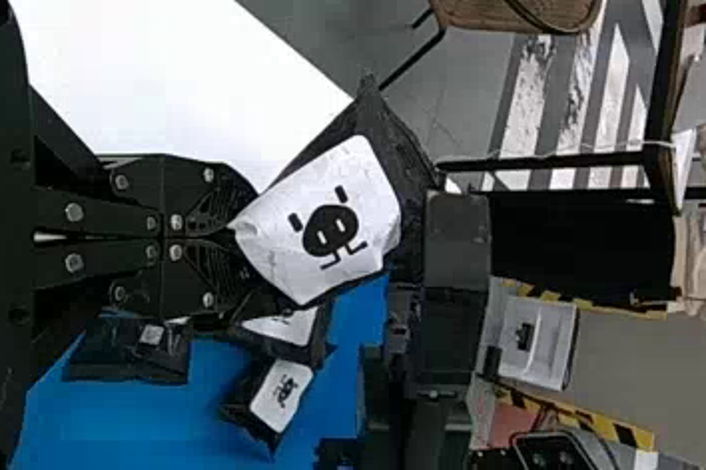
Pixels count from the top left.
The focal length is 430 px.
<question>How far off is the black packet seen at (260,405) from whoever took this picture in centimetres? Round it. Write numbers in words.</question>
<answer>forty centimetres</answer>
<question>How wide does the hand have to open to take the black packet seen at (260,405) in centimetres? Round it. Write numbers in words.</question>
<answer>seven centimetres</answer>
